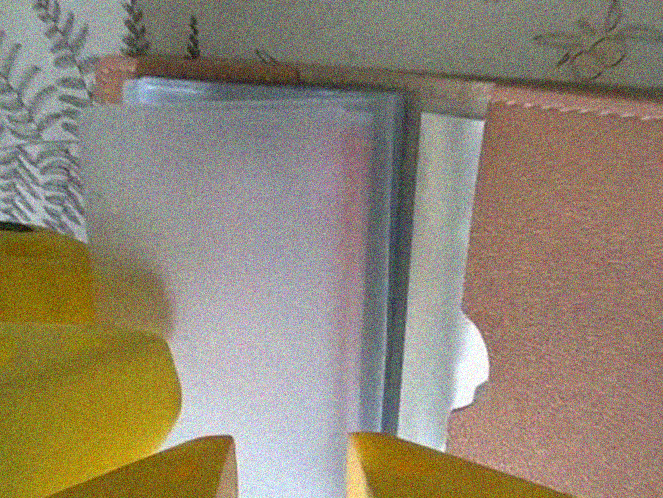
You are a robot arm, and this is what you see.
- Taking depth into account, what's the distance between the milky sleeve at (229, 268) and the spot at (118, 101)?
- ~6.3 cm.
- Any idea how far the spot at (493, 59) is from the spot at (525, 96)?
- ~1.4 cm.
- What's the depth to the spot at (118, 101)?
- ~16.1 cm.
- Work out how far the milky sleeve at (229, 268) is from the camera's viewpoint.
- ~12.7 cm.
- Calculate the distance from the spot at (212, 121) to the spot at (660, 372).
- ~8.4 cm.
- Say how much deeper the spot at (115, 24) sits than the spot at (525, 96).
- ~5.2 cm.
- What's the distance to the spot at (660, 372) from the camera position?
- ~10.7 cm.
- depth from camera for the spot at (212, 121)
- ~11.4 cm.
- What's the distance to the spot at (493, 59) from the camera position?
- ~11.9 cm.
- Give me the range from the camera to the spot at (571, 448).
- ~12.0 cm.
